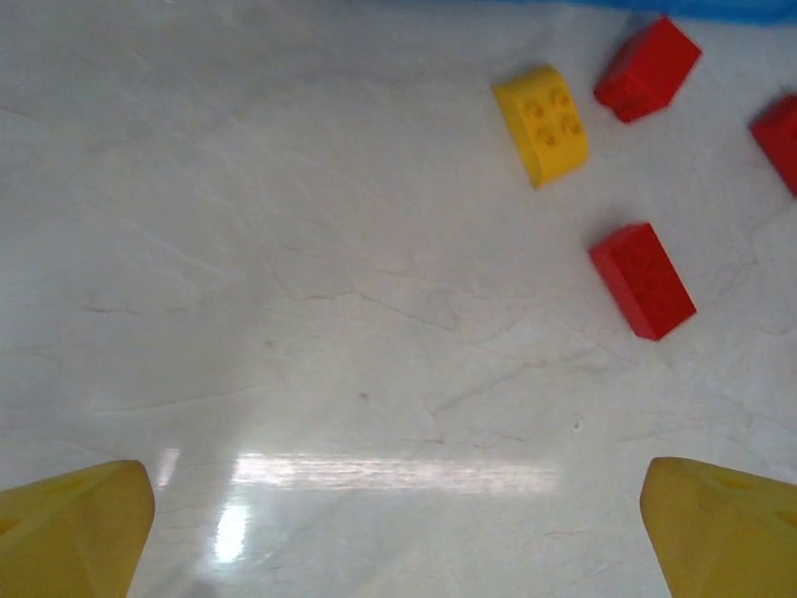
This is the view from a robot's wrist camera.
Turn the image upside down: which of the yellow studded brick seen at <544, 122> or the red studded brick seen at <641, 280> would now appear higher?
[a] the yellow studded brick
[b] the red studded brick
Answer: [b] the red studded brick
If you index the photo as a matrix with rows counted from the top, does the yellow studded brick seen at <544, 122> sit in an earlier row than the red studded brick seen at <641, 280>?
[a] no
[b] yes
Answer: [b] yes
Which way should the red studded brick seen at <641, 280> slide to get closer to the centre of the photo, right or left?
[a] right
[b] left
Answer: [b] left
